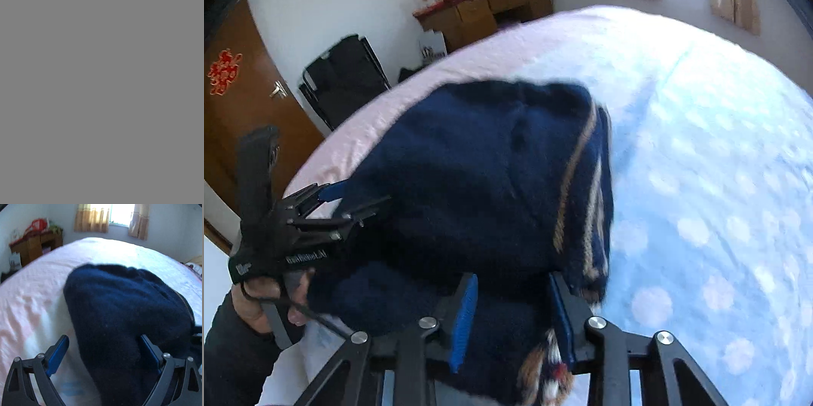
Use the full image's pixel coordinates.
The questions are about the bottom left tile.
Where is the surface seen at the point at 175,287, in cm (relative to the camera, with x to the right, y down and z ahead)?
(30.0, -7.8, 29.6)

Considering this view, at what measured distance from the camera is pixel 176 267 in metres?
0.584

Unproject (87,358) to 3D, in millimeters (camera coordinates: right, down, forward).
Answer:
(-14, 52, 82)

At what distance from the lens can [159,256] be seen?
2.332 ft

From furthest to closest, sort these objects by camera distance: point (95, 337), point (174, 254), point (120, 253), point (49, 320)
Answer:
point (174, 254) → point (120, 253) → point (49, 320) → point (95, 337)

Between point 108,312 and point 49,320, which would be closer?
point 108,312

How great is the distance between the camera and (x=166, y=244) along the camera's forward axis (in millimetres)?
1426

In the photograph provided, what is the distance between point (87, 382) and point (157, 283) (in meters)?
0.217

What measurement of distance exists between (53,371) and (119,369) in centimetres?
5.8

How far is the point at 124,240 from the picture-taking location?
1.655 meters

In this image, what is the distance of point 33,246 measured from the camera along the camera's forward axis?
3.405 ft

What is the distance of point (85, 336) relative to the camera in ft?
0.302

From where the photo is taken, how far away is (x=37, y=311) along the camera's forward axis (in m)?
0.154

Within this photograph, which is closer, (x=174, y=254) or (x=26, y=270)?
(x=26, y=270)

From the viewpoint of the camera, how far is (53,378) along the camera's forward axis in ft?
0.258

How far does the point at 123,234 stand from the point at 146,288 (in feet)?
6.838

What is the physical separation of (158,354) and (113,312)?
0.065 m
